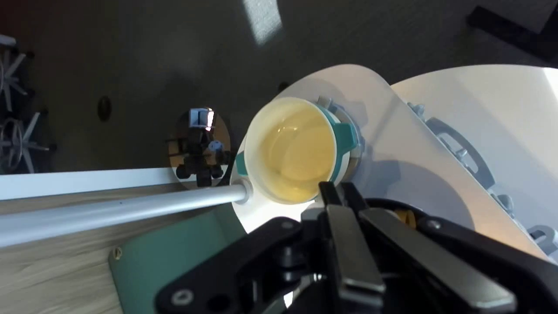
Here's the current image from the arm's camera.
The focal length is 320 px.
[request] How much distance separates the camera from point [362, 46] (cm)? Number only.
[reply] 161.7
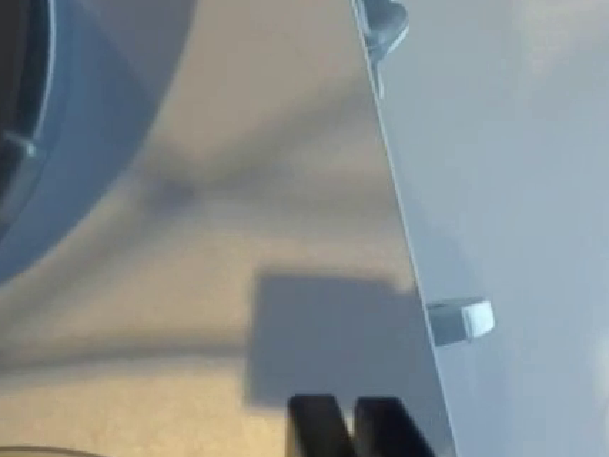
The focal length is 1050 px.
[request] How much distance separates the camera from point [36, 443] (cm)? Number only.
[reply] 23.4
